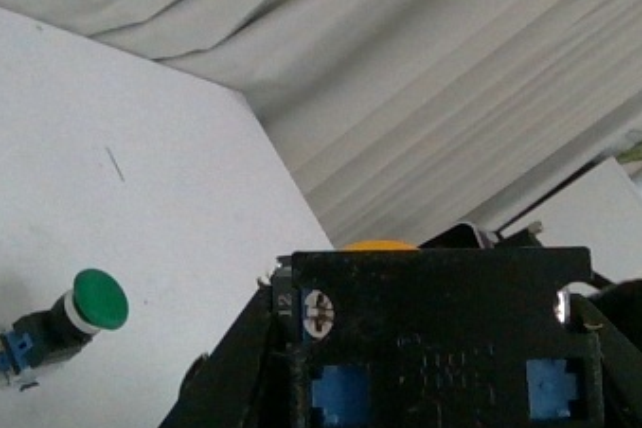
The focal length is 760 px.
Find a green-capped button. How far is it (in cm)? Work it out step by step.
Pixel: (103, 303)
Endpoints: (101, 271), (101, 328)
Span in the image = 328 - 271 = 57 px
Actual span ≈ 3.4 cm
Depth = focal length × actual span / span in the image = 760 × 3.4 / 57 = 45.3 cm
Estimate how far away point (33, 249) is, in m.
0.506
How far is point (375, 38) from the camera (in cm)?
106.9
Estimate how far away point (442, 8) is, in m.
1.045
